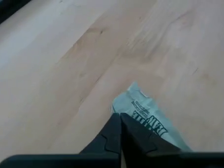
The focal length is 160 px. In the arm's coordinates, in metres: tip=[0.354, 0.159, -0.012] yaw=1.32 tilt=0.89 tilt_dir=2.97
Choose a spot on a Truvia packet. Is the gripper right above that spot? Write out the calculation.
Truvia packet: at (141, 113)
Where the gripper would land: (118, 118)
Offset right in the picture ≈ 0.016 m
Offset up in the picture ≈ 0.000 m
Picture right, in the arm's axes = (cos(yaw), sin(yaw)) = (cos(1.32), sin(1.32)) = (0.248, 0.969)
Picture up, in the arm's axes = (-sin(yaw), cos(yaw)) = (-0.969, 0.248)
Move = offset right × picture right + offset up × picture up = 0.016 × (0.248, 0.969) + 0.000 × (-0.969, 0.248) = (0.004, 0.016) m
Target = tip + move = (0.354, 0.159) + (0.004, 0.016) = (0.358, 0.175) m
Length of the move = √(0.004² + 0.016²) = 0.016 m
Lined up (within 0.02 m)? 0.016 < 0.02, so yes
